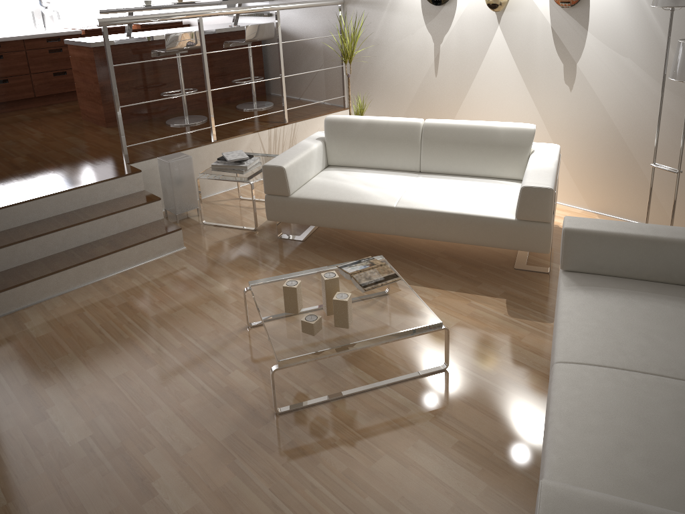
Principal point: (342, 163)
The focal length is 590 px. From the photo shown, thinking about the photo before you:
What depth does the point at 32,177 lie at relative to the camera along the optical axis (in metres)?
4.12

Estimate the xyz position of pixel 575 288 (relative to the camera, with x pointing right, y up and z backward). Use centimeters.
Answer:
(99, -53, -249)

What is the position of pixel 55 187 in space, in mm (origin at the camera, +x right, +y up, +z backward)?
(-1908, -163, -3890)

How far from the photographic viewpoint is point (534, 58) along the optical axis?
13.9ft

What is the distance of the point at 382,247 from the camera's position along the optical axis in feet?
12.6

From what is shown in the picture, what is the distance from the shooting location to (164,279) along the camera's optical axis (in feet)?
11.7

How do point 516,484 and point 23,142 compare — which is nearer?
point 516,484

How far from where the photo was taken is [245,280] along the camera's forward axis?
11.4 feet

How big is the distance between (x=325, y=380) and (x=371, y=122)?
1.99 metres

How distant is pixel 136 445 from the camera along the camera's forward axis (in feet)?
7.46

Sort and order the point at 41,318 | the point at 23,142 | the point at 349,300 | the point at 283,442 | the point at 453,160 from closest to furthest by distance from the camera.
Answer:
1. the point at 283,442
2. the point at 349,300
3. the point at 41,318
4. the point at 453,160
5. the point at 23,142

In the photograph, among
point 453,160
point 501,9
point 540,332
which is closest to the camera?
point 540,332

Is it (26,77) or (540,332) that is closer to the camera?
(540,332)

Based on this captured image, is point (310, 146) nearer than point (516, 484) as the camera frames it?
No

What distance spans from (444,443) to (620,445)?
0.73 metres

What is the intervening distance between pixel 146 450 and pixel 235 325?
0.85 meters

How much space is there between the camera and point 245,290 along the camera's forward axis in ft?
9.68

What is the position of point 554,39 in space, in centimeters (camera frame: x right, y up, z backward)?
(148, 87, -411)

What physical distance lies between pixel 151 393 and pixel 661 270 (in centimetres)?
226

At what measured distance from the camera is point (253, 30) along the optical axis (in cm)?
567

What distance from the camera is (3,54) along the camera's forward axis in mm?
6277

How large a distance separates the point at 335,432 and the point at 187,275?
5.35ft

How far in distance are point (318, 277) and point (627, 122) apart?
2.36 meters
